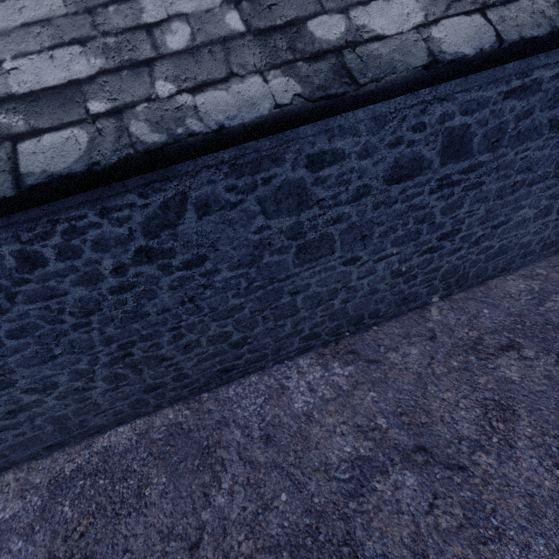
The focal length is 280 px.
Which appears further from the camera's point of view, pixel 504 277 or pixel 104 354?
pixel 504 277

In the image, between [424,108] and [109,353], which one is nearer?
[424,108]

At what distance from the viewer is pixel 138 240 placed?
92.3 inches

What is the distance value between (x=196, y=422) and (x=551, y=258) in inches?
217

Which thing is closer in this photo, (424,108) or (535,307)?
(424,108)

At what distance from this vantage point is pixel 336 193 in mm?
2629

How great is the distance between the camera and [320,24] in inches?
83.4

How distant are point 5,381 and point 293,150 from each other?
11.4ft

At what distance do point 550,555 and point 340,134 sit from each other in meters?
3.52

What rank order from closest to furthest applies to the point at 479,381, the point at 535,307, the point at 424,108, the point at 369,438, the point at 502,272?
the point at 424,108, the point at 369,438, the point at 479,381, the point at 535,307, the point at 502,272

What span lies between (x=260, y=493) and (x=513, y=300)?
12.8 ft

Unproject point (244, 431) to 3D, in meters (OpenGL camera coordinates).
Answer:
(-0.40, -1.72, -3.16)

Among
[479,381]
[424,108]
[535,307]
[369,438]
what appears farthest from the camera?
[535,307]

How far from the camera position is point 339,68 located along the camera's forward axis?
203cm

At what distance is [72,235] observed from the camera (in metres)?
2.18

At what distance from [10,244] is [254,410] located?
9.17 ft

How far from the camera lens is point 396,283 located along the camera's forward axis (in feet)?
11.7

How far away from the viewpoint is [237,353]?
343 centimetres

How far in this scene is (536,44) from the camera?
2.22 m

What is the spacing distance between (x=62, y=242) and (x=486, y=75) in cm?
383

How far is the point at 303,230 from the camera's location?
9.00 ft

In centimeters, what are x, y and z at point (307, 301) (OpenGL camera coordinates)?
(33, -26, -329)

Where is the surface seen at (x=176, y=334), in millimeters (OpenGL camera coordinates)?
(-1104, -596, -3006)
